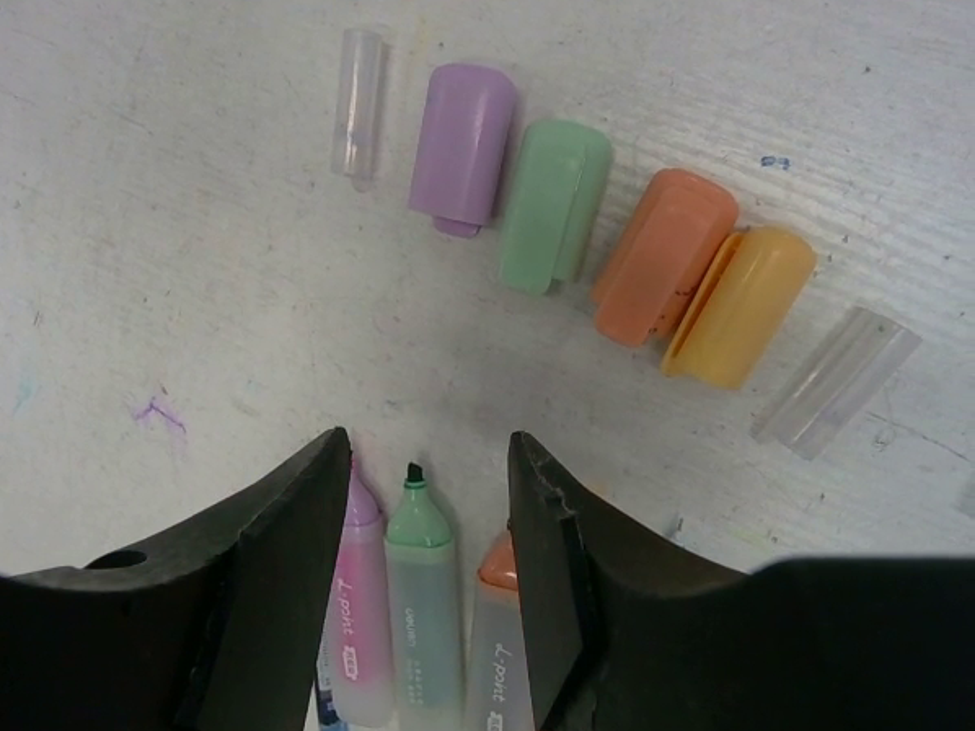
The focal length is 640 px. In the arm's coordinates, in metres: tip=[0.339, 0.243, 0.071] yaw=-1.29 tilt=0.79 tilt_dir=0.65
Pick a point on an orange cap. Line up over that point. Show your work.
Orange cap: pixel (683, 216)
Going straight down, the gripper lands at: (493, 404)
Gap right in the image: about 0.053 m
Gap up in the image: about 0.054 m
Image right, in the arm's axes = (cos(yaw), sin(yaw)) = (cos(-1.29), sin(-1.29)) = (0.277, -0.961)
Image up, in the arm's axes = (-sin(yaw), cos(yaw)) = (0.961, 0.277)
Move = gap right * image right + gap up * image up = 0.053 * (0.277, -0.961) + 0.054 * (0.961, 0.277) = (0.067, -0.036) m
Target = tip + move = (0.339, 0.243) + (0.067, -0.036) = (0.406, 0.207) m
Distance to move = sqrt(0.067^2 + (-0.036)^2) = 0.076 m
Lined up before the move (within 0.02 m)? 0.076 >= 0.02, so no
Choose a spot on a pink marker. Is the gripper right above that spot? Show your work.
Pink marker: pixel (357, 624)
Going straight down, the gripper lands at: (493, 404)
Gap right in the image: about -0.043 m
Gap up in the image: about -0.078 m
Image right, in the arm's axes = (cos(yaw), sin(yaw)) = (cos(-1.29), sin(-1.29)) = (0.277, -0.961)
Image up, in the arm's axes = (-sin(yaw), cos(yaw)) = (0.961, 0.277)
Move = gap right * image right + gap up * image up = -0.043 * (0.277, -0.961) + (-0.078) * (0.961, 0.277) = (-0.087, 0.020) m
Target = tip + move = (0.339, 0.243) + (-0.087, 0.020) = (0.252, 0.263) m
Distance to move = sqrt((-0.087)^2 + 0.020^2) = 0.089 m
Lined up (within 0.02 m)? 0.089 >= 0.02, so no
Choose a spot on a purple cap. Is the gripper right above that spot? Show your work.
Purple cap: pixel (470, 106)
Going straight down, the gripper lands at: (493, 404)
Gap right in the image: about -0.001 m
Gap up in the image: about 0.084 m
Image right, in the arm's axes = (cos(yaw), sin(yaw)) = (cos(-1.29), sin(-1.29)) = (0.277, -0.961)
Image up, in the arm's axes = (-sin(yaw), cos(yaw)) = (0.961, 0.277)
Move = gap right * image right + gap up * image up = -0.001 * (0.277, -0.961) + 0.084 * (0.961, 0.277) = (0.080, 0.024) m
Target = tip + move = (0.339, 0.243) + (0.080, 0.024) = (0.419, 0.267) m
Distance to move = sqrt(0.080^2 + 0.024^2) = 0.084 m
Lined up (within 0.02 m)? 0.084 >= 0.02, so no
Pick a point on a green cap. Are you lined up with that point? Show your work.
Green cap: pixel (568, 155)
Going straight down, the gripper lands at: (493, 404)
Gap right in the image: about 0.024 m
Gap up in the image: about 0.070 m
Image right, in the arm's axes = (cos(yaw), sin(yaw)) = (cos(-1.29), sin(-1.29)) = (0.277, -0.961)
Image up, in the arm's axes = (-sin(yaw), cos(yaw)) = (0.961, 0.277)
Move = gap right * image right + gap up * image up = 0.024 * (0.277, -0.961) + 0.070 * (0.961, 0.277) = (0.074, -0.004) m
Target = tip + move = (0.339, 0.243) + (0.074, -0.004) = (0.413, 0.239) m
Distance to move = sqrt(0.074^2 + (-0.004)^2) = 0.074 m
Lined up (within 0.02 m)? 0.074 >= 0.02, so no
